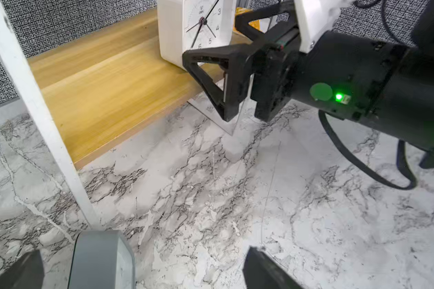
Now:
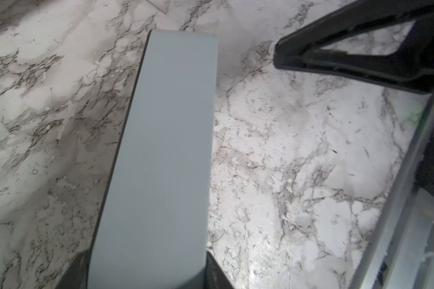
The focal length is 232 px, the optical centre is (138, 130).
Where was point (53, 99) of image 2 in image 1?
[137, 207]
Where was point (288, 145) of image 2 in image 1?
[362, 288]
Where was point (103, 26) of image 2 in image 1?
[178, 145]
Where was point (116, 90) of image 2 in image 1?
[186, 204]
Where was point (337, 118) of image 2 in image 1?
[426, 264]
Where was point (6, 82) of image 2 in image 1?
[104, 189]
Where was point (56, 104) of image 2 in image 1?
[139, 212]
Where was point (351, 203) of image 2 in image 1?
out of view
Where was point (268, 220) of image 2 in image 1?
out of view
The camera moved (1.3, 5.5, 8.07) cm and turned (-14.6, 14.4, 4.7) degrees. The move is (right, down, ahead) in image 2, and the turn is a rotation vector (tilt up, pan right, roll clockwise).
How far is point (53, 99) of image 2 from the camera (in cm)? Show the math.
Match in image 1: (137, 207)
Lens distortion: small, but non-square pixels can throw off triangulation
Estimated depth ≈ 26.4 cm
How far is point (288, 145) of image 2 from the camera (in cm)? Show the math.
Match in image 1: (362, 288)
Lens distortion: small, but non-square pixels can throw off triangulation
Estimated depth ≈ 27.3 cm
